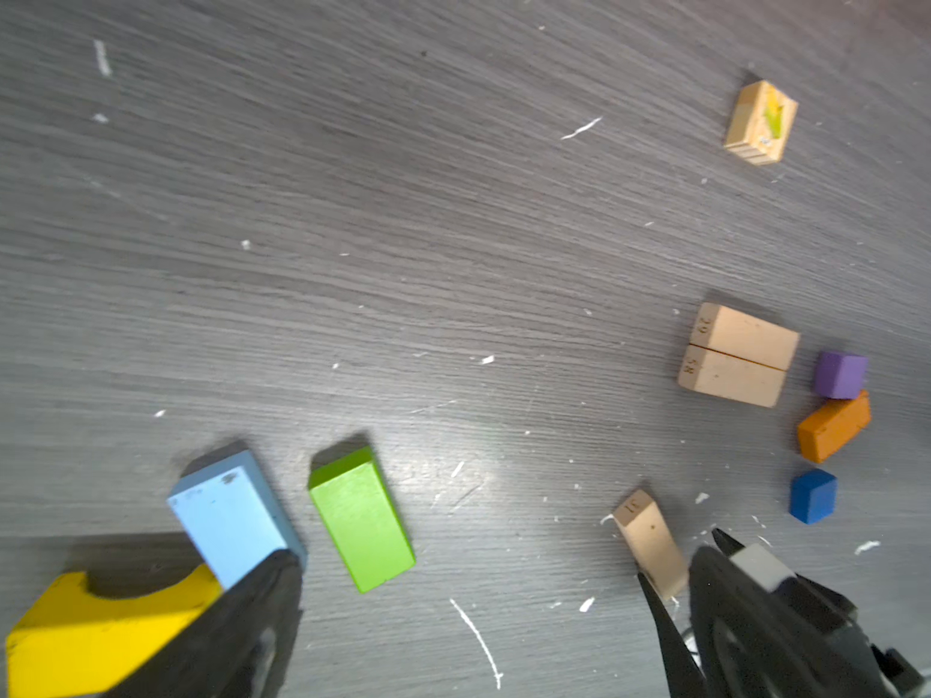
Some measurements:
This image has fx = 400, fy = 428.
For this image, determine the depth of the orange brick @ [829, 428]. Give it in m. 0.293
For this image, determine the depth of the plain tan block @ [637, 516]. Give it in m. 0.249
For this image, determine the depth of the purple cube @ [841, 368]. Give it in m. 0.282
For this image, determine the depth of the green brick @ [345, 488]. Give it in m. 0.180
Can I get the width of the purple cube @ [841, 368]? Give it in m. 0.034
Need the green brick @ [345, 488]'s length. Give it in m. 0.062
